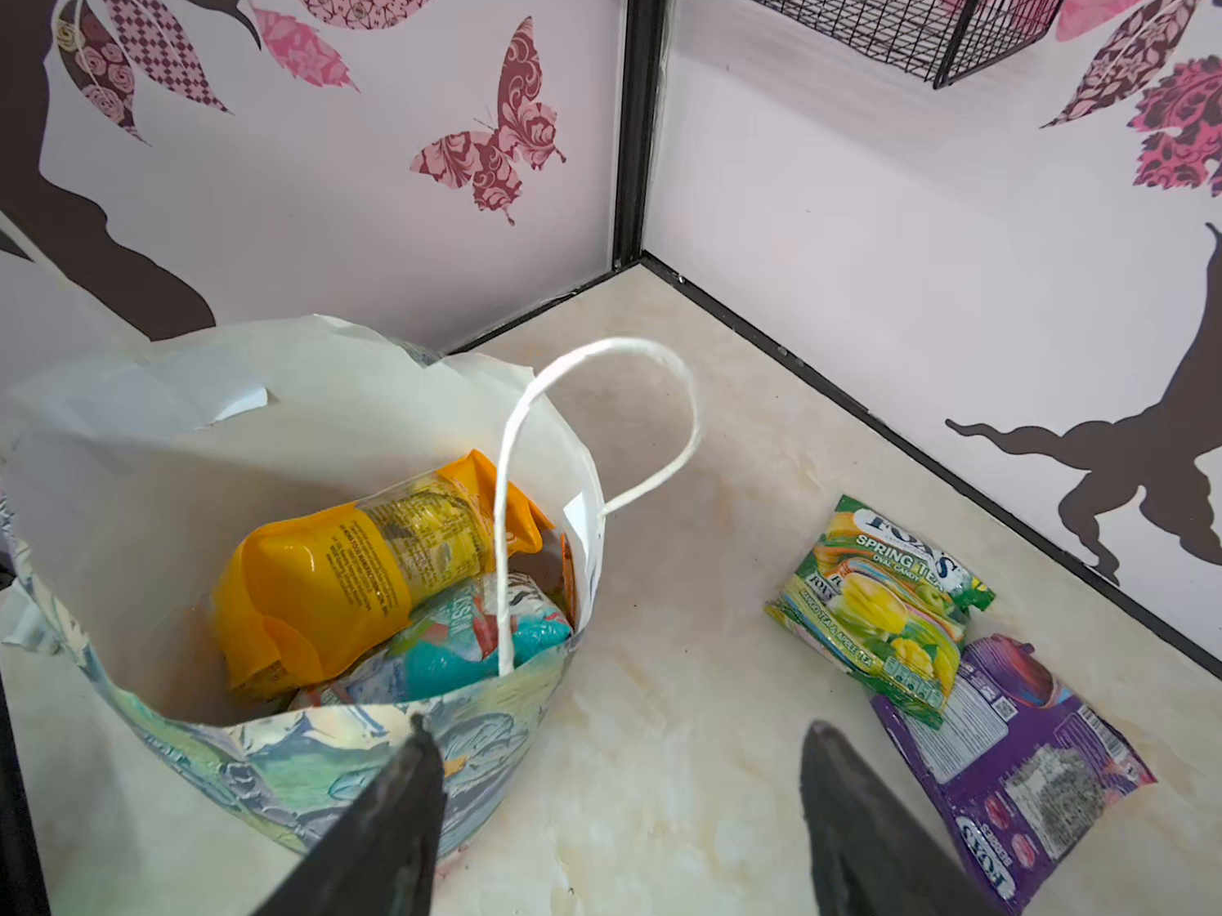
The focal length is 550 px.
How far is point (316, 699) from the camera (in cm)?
23.2
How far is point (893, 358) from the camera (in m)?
0.583
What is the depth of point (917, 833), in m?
0.068
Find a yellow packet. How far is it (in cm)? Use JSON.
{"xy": [327, 578], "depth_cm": 25.1}
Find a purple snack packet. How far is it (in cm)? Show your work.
Pixel: (1025, 765)
Edge pixels: (940, 813), (1065, 688)
Span in pixels = √((1065 - 940)² + (813 - 688)²) = 177 px
True span ≈ 12.7 cm
Depth = focal length × true span / span in pixels = 550 × 12.7 / 177 = 39.5 cm
